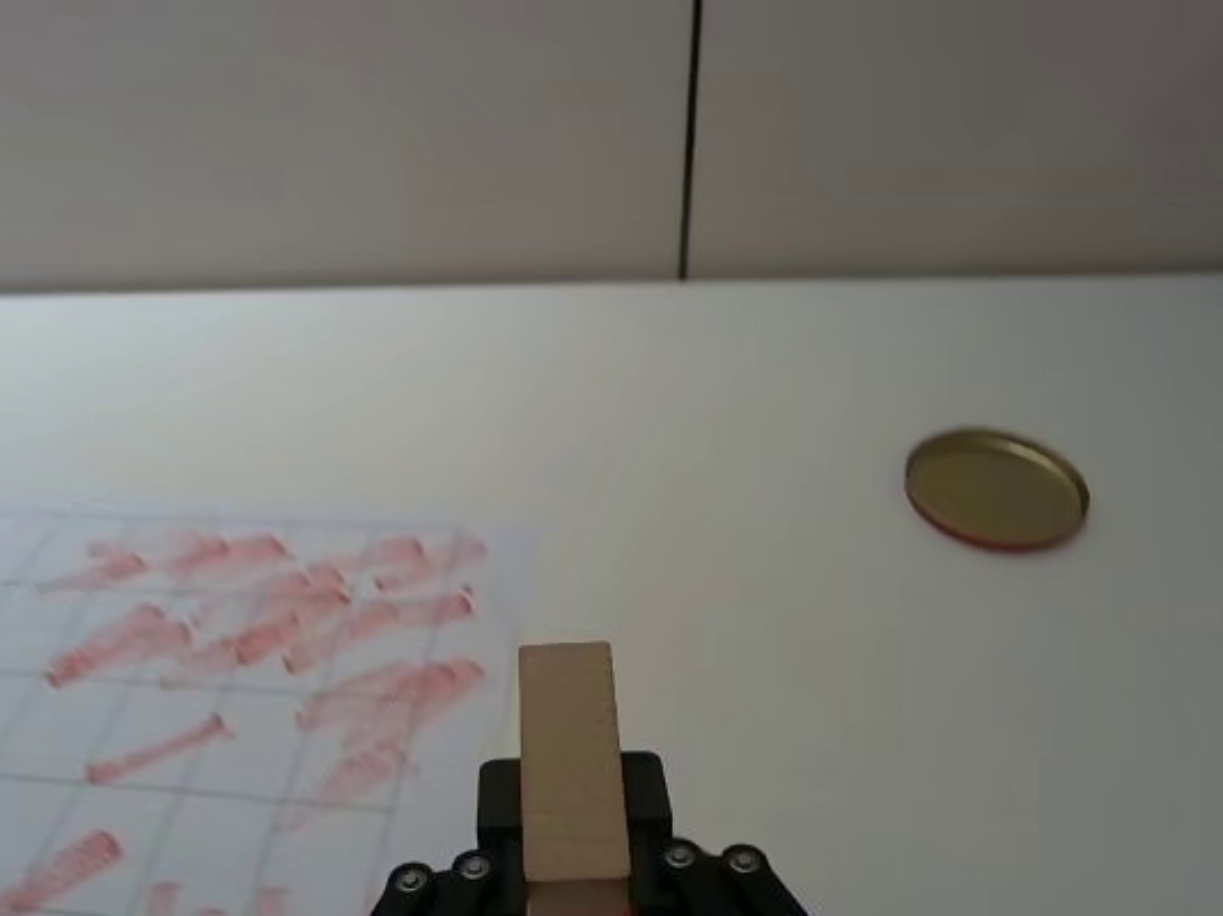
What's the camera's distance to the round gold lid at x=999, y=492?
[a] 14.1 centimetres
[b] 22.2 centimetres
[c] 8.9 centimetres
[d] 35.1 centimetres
[d] 35.1 centimetres
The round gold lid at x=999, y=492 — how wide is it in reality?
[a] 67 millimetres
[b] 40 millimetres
[a] 67 millimetres
